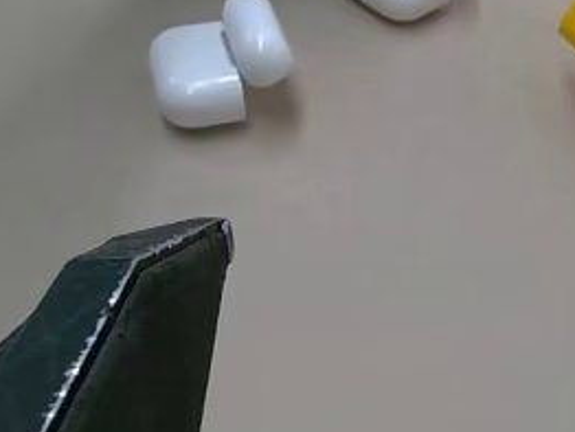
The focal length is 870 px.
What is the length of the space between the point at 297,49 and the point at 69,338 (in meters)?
0.310

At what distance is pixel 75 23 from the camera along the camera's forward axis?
15.00 inches

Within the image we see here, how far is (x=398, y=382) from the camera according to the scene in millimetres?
253

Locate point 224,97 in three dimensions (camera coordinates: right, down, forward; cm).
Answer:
(-2.1, -4.3, 32.2)

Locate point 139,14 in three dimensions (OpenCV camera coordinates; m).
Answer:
(-0.062, -0.087, 0.385)

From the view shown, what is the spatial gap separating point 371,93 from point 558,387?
0.148 meters

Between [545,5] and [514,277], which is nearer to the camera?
[514,277]

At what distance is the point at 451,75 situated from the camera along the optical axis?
0.354 meters

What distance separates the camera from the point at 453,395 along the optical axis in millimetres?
249

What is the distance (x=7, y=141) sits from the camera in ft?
1.085

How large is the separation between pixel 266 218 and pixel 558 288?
101 mm

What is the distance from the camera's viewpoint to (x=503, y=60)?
0.361 metres

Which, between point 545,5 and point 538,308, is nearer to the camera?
point 538,308

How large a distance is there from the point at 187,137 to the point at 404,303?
10.9 centimetres

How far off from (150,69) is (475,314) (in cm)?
16.9

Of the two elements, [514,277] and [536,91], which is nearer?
[514,277]

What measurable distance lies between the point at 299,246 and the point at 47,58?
14.3 centimetres

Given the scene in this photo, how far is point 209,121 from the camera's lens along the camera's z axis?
0.326 m

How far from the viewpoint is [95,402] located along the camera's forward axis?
66 millimetres

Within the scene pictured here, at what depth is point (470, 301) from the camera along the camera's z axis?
27.3cm

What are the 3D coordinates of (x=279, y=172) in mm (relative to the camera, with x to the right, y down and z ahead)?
(-2, -16, 317)
